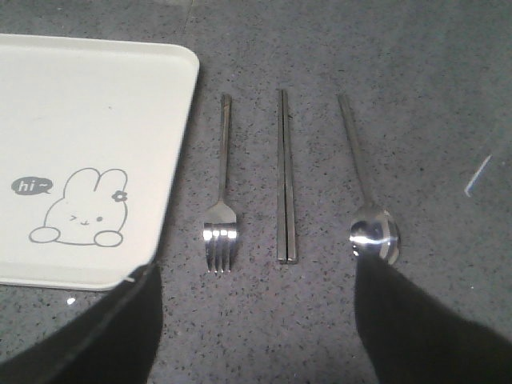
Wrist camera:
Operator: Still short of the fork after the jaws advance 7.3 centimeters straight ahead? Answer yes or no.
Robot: yes
